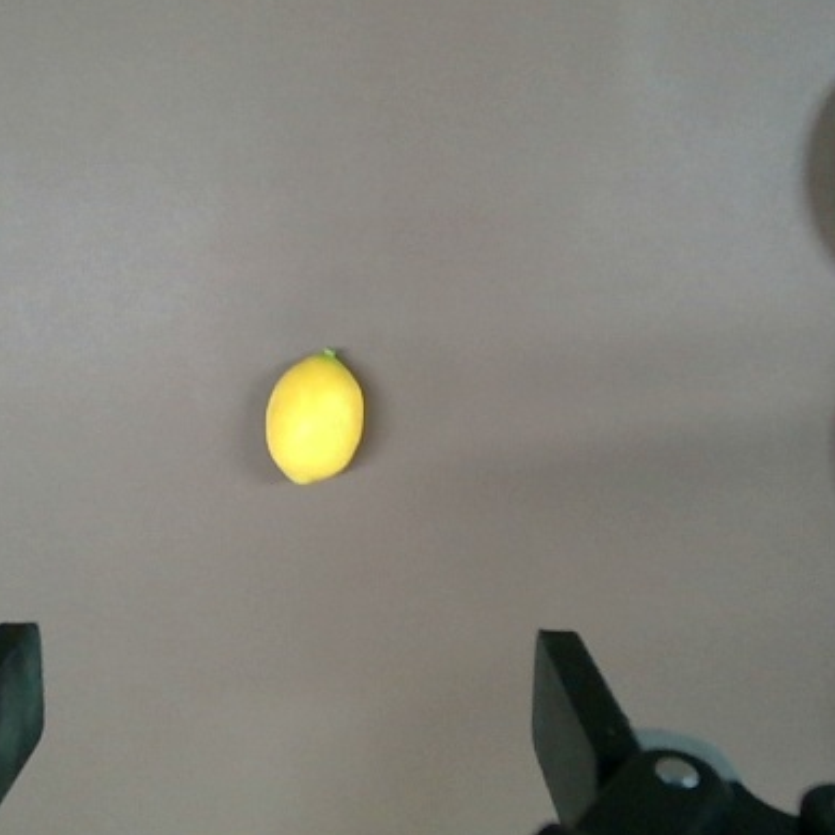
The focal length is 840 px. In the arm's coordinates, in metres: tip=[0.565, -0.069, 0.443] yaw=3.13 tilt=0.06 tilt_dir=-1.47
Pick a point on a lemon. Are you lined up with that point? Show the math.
Lemon: at (319, 399)
Spot straight below the gripper: (331, 430)
Gap right in the picture ≈ -0.007 m
Gap up in the picture ≈ 0.021 m
Picture right, in the arm's axes = (cos(yaw), sin(yaw)) = (cos(3.13), sin(3.13)) = (-1.000, 0.012)
Picture up, in the arm's axes = (-sin(yaw), cos(yaw)) = (-0.012, -1.000)
Move = gap right · picture right + gap up · picture up = -0.007 · (-1.000, 0.012) + 0.021 · (-0.012, -1.000) = (0.007, -0.021) m
New position = tip + move = (0.565, -0.069) + (0.007, -0.021) = (0.572, -0.090) m
Length of the move = √(0.007² + (-0.021)²) = 0.022 m
Lined up (within 0.02 m)? 0.022 ≥ 0.02, so no
